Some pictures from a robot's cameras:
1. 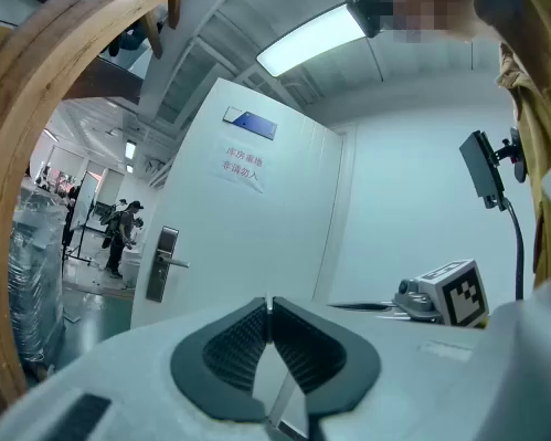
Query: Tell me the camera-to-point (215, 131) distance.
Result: The depth is 732 mm.
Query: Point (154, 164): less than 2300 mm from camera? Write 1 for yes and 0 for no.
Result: 0
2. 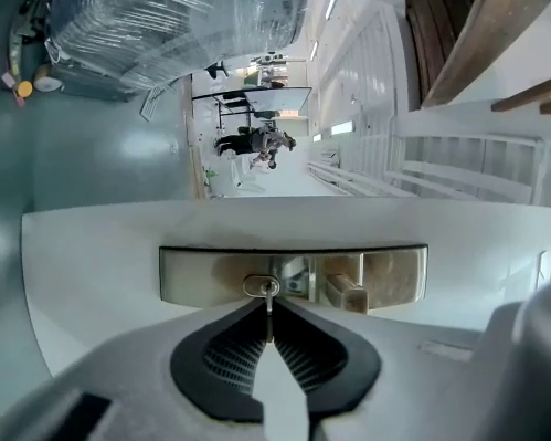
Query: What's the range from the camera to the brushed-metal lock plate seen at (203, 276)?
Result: It's 166 mm away.
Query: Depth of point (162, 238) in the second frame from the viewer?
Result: Roughly 176 mm.
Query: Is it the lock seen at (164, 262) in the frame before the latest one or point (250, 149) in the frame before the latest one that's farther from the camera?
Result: Point (250, 149) in the frame before the latest one.
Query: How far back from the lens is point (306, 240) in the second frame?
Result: 170 mm or so.
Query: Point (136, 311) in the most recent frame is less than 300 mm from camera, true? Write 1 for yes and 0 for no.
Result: 1
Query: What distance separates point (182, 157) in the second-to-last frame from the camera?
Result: Estimated at 671 mm.
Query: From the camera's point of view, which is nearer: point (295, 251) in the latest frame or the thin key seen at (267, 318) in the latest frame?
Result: Going with the thin key seen at (267, 318) in the latest frame.
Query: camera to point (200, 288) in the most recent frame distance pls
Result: 165 mm from the camera.
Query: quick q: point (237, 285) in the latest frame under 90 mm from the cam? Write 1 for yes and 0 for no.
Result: 0
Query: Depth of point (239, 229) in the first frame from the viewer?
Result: 757 mm, roughly.
